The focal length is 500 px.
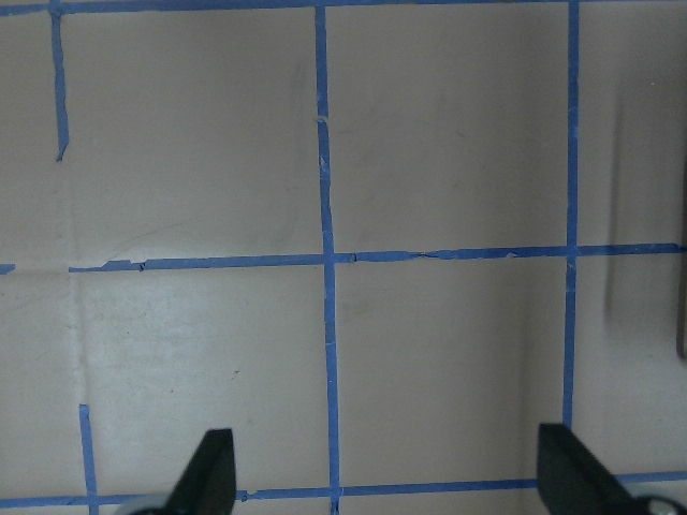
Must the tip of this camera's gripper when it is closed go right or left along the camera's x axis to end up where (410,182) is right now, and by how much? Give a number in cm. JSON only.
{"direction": "right", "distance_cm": 5.0}

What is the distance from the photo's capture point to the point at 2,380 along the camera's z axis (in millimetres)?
489

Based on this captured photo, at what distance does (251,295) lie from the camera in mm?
485

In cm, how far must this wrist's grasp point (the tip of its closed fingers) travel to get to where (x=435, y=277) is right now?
33.7

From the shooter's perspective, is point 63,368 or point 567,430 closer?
point 567,430

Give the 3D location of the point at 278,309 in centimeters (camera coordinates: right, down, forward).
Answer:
(-6.6, 5.1, 48.7)

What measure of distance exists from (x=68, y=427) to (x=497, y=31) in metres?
0.56

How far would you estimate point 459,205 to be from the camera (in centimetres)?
47.9

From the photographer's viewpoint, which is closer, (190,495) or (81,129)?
(190,495)

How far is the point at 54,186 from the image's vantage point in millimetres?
470

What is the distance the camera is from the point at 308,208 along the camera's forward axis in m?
0.48

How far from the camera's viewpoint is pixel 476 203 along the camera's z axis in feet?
1.57

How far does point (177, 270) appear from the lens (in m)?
0.48

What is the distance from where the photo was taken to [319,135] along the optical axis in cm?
46.9

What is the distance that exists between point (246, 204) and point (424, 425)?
281mm

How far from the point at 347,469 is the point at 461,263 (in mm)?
237

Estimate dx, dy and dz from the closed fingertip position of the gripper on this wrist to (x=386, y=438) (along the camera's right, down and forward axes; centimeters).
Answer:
(3.0, 12.5, 34.3)

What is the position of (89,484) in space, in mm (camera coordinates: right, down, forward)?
(-259, 230, 503)

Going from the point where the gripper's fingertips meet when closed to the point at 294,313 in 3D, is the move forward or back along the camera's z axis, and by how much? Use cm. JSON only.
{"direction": "forward", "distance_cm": 32.7}

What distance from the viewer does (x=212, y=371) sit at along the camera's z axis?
0.49m

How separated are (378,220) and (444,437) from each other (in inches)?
9.02

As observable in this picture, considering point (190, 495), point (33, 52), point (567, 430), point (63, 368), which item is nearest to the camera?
point (190, 495)

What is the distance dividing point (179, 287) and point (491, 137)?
0.33m

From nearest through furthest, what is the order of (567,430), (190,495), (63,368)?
(190,495)
(567,430)
(63,368)

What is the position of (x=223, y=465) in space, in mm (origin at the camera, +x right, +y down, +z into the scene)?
(-33, 56, 134)

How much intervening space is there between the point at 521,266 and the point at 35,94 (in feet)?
1.59

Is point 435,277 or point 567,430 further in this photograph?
point 435,277
